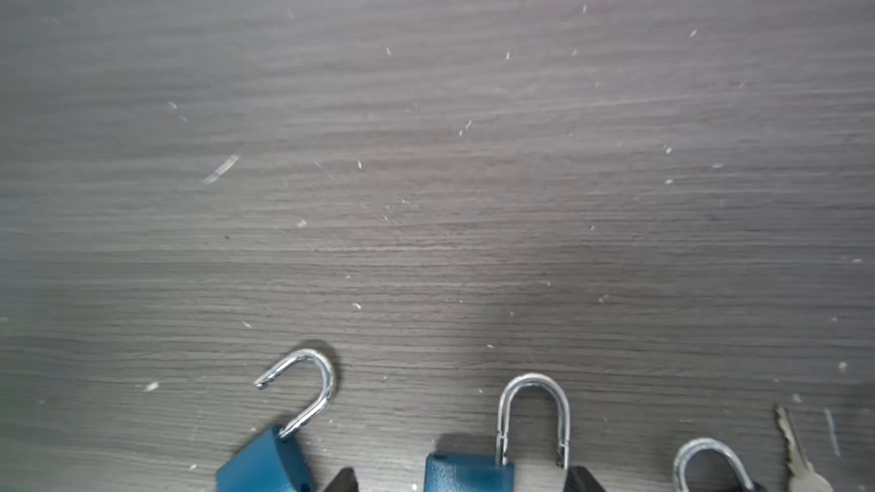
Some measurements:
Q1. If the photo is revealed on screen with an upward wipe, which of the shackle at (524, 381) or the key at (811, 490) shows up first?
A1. the key

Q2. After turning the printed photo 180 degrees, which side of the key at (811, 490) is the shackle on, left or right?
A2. right

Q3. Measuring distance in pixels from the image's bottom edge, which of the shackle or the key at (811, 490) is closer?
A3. the key

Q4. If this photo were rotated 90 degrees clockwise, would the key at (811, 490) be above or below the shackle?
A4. below

